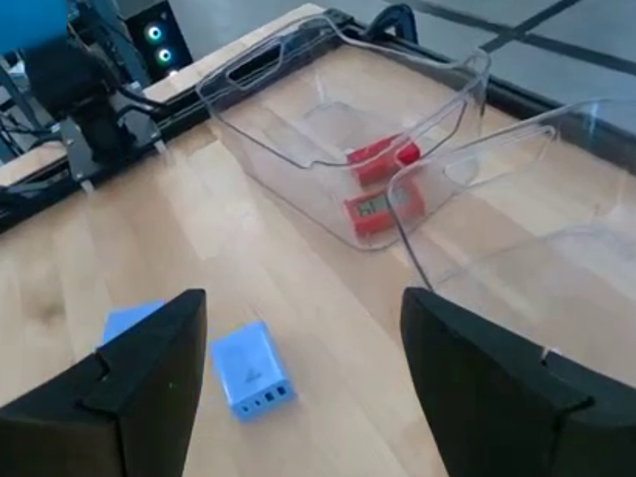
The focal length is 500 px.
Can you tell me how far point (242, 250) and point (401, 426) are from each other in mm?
223

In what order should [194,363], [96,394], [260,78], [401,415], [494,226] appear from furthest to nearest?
1. [260,78]
2. [494,226]
3. [401,415]
4. [194,363]
5. [96,394]

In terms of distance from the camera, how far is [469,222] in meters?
0.440

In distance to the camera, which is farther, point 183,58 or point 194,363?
point 183,58

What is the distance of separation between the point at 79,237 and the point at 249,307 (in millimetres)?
262

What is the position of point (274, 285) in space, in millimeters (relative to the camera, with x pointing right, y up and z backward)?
(-39, -41, -442)

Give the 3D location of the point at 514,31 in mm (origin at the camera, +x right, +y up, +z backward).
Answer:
(850, 903, -2264)

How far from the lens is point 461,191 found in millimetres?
466

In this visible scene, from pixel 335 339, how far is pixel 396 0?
9.223 ft

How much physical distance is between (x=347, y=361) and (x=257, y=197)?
0.220 meters

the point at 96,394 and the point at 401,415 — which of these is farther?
the point at 401,415

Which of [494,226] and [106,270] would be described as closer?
[494,226]

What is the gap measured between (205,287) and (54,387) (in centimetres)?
40.6

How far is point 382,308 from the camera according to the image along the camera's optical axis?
40.1cm

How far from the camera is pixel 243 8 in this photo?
3316 millimetres

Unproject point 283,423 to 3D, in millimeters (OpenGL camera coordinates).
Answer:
(-25, -130, -355)

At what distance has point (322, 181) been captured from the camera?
20.41 inches

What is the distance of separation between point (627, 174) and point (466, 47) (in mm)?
2059

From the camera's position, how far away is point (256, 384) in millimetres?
353

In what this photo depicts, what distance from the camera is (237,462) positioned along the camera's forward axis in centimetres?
34.4

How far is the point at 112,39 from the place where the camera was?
205.7 cm

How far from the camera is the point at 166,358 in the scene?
75 millimetres

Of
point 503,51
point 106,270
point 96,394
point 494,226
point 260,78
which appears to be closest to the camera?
point 96,394
